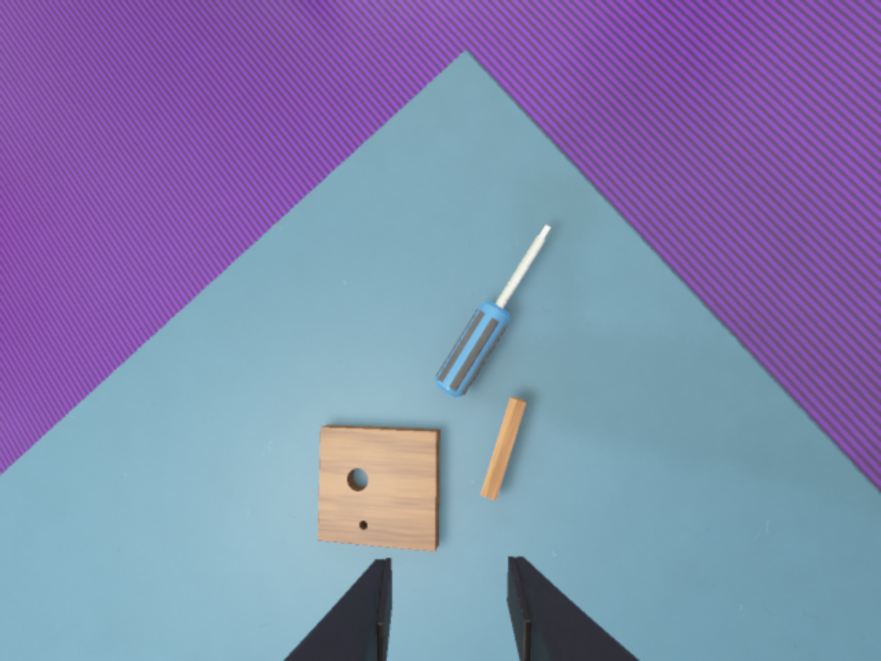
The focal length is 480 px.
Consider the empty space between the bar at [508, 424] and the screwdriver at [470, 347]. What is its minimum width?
3.0 cm
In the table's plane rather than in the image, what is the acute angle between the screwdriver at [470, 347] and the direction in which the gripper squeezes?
57°
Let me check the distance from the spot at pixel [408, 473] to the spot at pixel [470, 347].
11.1 cm
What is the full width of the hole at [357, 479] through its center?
1.8 cm
